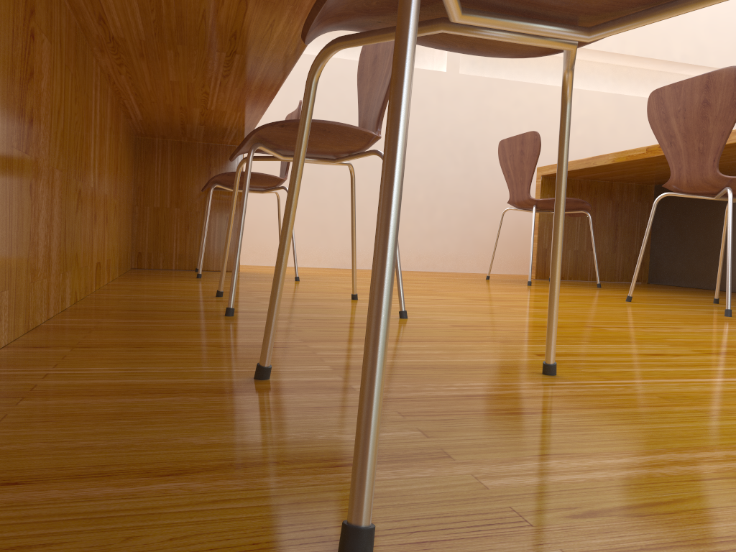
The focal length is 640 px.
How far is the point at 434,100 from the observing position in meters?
3.83

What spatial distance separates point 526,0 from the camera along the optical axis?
50cm

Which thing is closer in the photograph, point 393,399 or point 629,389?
point 393,399

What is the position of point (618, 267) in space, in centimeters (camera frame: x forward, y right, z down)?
(358, 141, -5)

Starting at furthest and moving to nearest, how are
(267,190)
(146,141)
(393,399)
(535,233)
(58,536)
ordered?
(535,233) > (146,141) > (267,190) > (393,399) > (58,536)

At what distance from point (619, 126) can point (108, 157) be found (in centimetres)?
344

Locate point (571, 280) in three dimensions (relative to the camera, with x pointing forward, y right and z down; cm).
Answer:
(354, 113, 3)

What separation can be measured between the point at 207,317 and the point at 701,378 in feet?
2.73

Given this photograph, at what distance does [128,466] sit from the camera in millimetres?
421

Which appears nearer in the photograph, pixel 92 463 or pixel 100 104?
pixel 92 463

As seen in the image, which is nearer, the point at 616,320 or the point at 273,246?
the point at 616,320

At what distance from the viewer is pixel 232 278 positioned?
125 centimetres

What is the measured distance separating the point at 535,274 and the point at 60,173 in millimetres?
2724

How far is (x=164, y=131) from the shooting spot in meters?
2.51

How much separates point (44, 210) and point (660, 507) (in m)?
0.98

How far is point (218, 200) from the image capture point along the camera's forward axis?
9.14 ft

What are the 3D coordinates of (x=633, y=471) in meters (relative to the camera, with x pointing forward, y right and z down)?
(0.45, 0.19, 0.14)

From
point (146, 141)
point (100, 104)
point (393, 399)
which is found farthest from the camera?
point (146, 141)

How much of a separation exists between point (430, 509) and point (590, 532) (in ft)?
0.29

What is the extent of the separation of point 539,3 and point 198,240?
2428 mm

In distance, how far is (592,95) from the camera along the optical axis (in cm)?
412

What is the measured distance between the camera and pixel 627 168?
2974 millimetres

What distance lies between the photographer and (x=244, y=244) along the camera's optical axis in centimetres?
358
